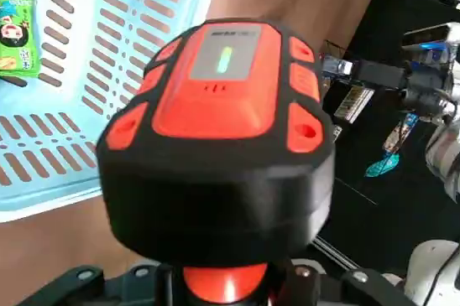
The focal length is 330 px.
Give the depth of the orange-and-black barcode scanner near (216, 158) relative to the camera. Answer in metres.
0.072 metres
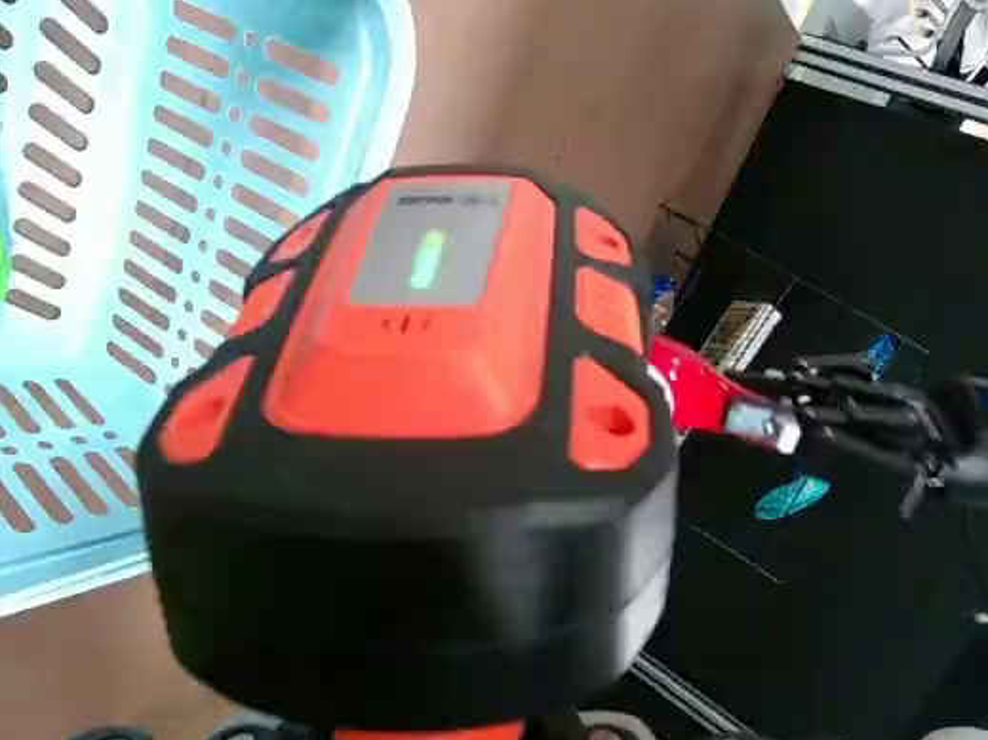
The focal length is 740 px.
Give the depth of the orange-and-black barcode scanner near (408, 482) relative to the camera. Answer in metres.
0.072 metres
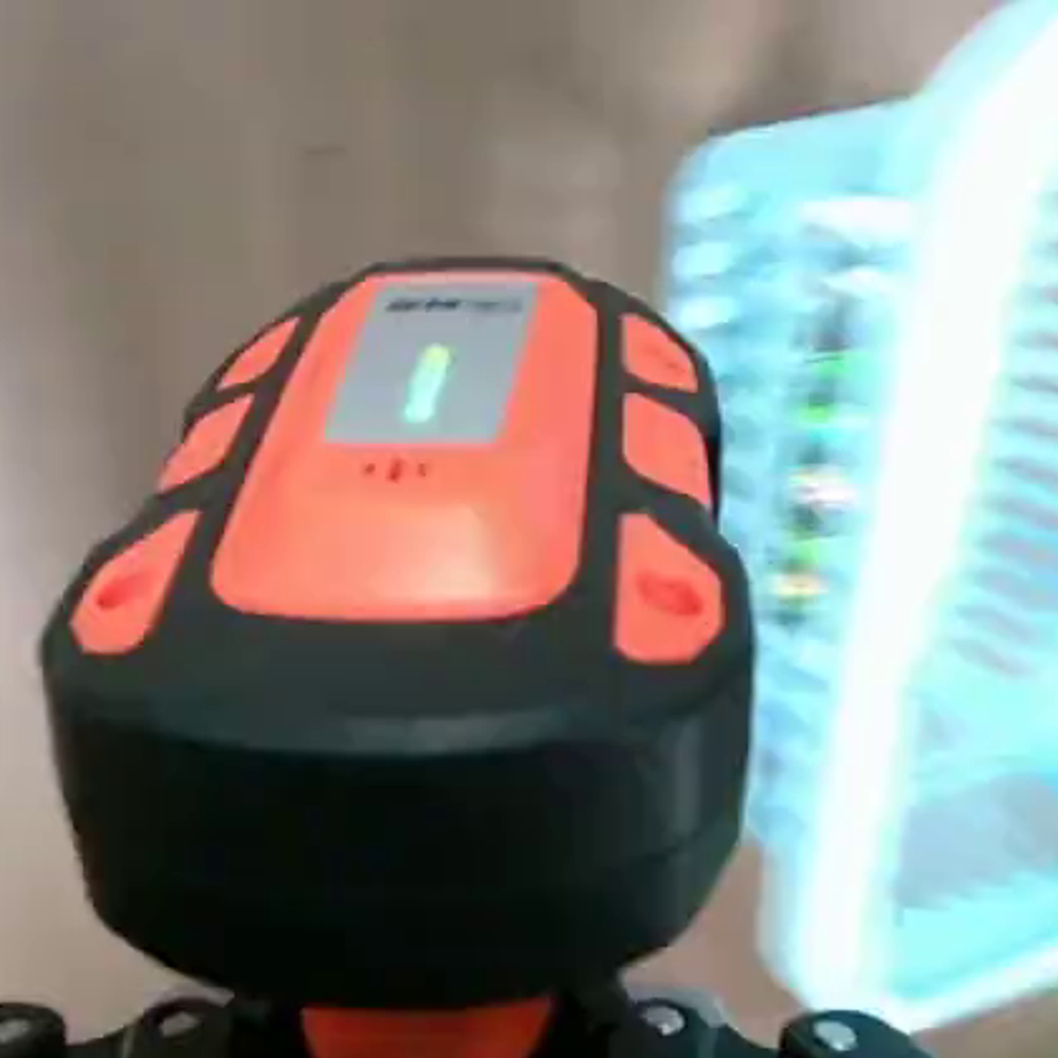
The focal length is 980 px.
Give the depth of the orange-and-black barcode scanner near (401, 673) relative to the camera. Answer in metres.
0.072 metres
